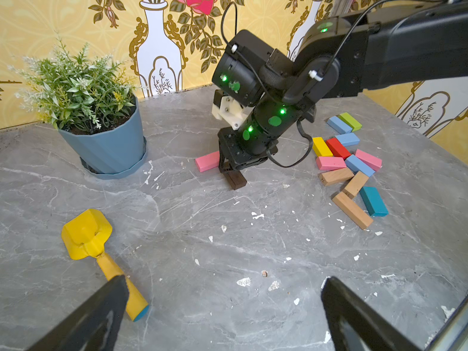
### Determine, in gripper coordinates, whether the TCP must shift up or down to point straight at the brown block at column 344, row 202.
Down

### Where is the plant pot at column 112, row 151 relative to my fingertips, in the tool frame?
Left by 186 millimeters, down by 37 millimeters and forward by 262 millimeters

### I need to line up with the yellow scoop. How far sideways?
Left by 214 millimeters

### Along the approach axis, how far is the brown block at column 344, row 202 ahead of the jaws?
Approx. 273 millimeters

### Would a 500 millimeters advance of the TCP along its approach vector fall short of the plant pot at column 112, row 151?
Nope

